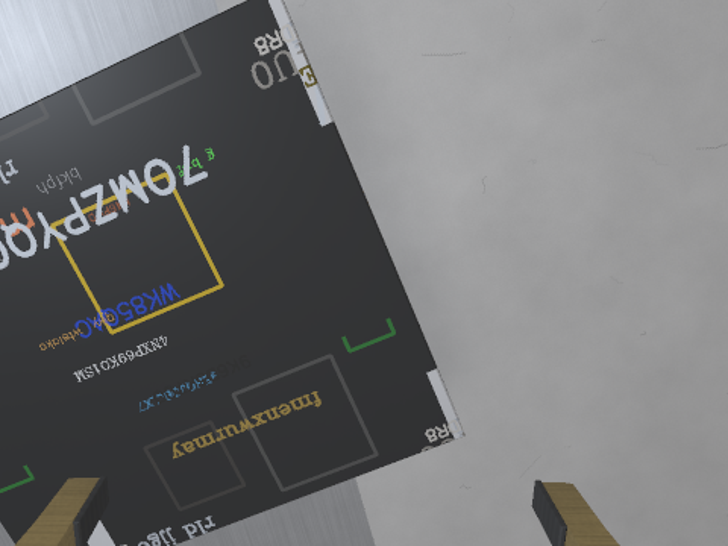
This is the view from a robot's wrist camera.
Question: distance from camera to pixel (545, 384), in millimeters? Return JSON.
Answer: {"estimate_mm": 336}

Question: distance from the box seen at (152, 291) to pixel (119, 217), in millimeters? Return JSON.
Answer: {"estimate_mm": 35}

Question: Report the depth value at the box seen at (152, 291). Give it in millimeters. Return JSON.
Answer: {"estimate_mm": 261}

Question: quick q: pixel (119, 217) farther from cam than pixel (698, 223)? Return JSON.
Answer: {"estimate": false}

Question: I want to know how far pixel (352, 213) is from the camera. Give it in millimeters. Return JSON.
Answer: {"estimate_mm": 257}

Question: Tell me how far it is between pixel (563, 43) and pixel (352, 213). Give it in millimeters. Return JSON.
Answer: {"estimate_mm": 133}

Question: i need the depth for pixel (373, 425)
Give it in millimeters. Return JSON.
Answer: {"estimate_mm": 283}

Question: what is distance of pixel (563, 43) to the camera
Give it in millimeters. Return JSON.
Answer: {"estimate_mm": 291}

